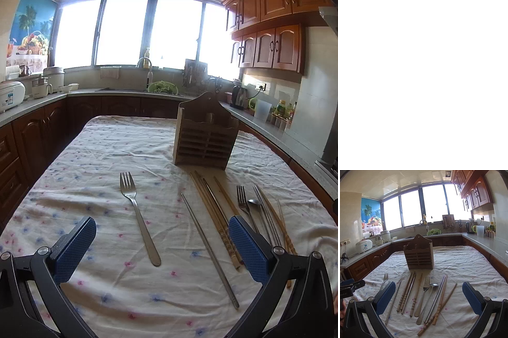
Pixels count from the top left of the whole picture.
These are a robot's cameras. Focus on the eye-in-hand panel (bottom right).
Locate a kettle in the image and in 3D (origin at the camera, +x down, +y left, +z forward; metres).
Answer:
[469,228], at (-0.486, -0.827, 1.230)

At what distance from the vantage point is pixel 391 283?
0.10 m

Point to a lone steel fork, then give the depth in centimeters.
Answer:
[384,281], 36.5 centimeters

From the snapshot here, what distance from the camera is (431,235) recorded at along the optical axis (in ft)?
5.31

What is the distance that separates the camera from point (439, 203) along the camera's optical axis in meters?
1.80

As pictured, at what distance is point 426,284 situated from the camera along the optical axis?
0.30m

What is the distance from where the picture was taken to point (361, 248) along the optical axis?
1.08 metres

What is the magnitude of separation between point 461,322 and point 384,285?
13.68 inches

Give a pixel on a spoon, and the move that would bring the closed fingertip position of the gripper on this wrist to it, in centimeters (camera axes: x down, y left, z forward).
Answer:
(434, 285), offset (7.7, -3.0, 16.4)

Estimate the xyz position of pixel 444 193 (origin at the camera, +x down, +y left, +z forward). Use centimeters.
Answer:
(-164.9, -52.9, 165.3)

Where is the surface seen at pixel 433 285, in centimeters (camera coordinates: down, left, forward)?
(12.1, -3.5, 29.0)

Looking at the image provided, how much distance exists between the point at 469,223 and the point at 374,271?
1.54 metres

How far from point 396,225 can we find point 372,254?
4.745ft

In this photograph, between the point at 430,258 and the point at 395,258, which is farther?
the point at 395,258

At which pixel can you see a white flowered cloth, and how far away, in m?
(472, 268), 0.347 m

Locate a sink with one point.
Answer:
[409, 237]

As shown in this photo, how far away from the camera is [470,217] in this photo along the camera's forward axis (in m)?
1.68

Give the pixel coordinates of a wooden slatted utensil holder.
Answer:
(419, 257)

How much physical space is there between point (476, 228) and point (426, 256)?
37.35 inches

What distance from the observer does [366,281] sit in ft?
1.21

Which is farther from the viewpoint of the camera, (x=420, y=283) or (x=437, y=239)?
(x=437, y=239)

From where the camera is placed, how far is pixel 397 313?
18.6cm

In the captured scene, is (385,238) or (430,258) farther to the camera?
(385,238)
